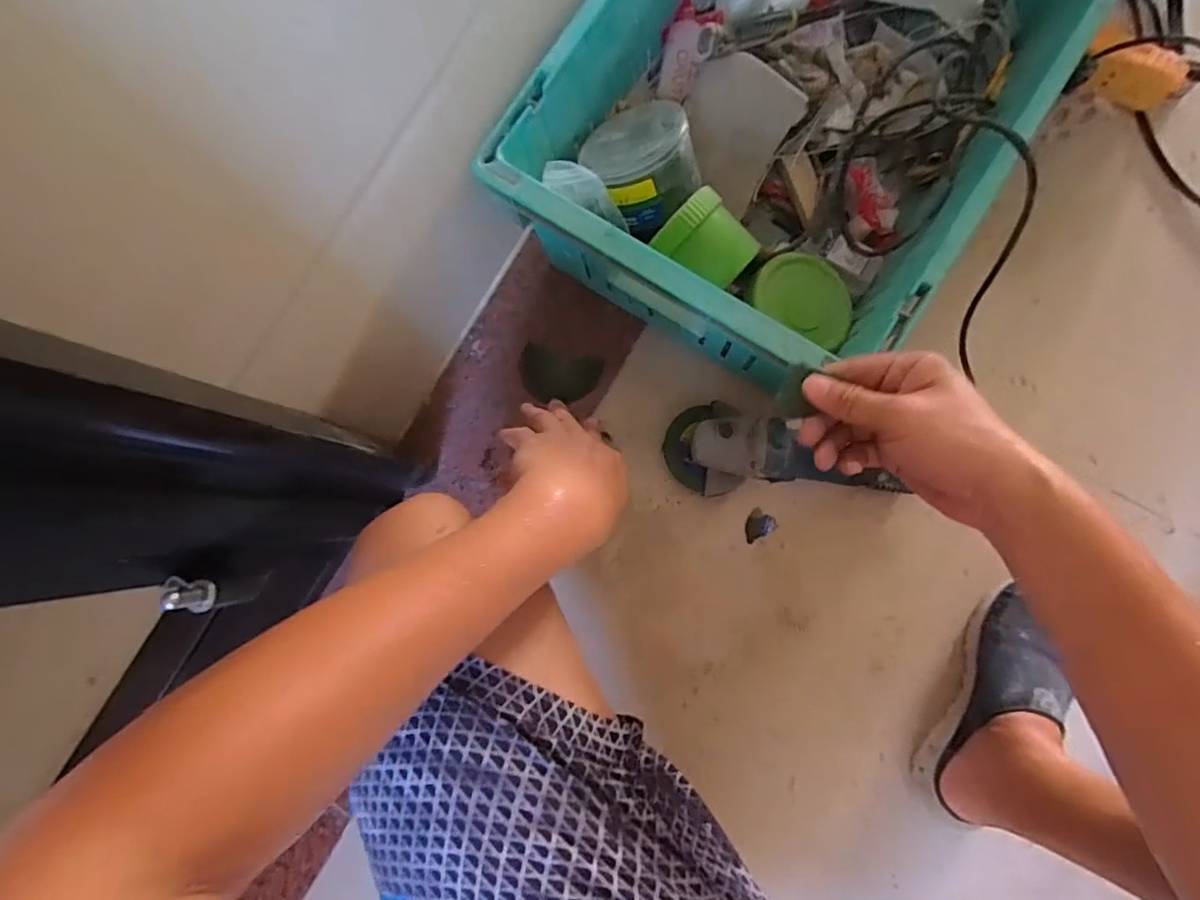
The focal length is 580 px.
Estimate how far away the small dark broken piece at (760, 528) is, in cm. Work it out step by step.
Edge pixels: (755, 508), (754, 543)
Real span ≈ 4.3 cm
Apparent span = sqrt((755 - 754)^2 + (543 - 508)^2) = 35 px
Depth = focal length * real span / apparent span = 580 * 4.3 / 35 = 71.3 cm
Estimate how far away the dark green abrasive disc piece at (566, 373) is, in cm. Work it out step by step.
Edge pixels: (518, 364), (599, 382)
Real span ≈ 10.7 cm
Apparent span = sqrt((599 - 518)^2 + (382 - 364)^2) = 83 px
Depth = focal length * real span / apparent span = 580 * 10.7 / 83 = 74.8 cm
